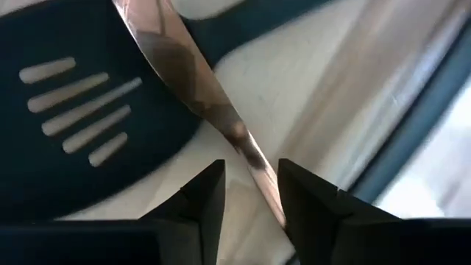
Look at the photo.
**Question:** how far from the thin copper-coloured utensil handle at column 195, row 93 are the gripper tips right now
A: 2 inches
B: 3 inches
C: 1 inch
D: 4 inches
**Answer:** A: 2 inches

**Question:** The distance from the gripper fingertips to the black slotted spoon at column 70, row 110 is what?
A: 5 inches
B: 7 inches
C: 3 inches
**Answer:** C: 3 inches

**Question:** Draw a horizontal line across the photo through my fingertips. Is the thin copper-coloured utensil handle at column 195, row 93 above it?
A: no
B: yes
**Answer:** B: yes

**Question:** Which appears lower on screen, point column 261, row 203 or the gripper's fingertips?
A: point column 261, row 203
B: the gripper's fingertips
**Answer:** A: point column 261, row 203

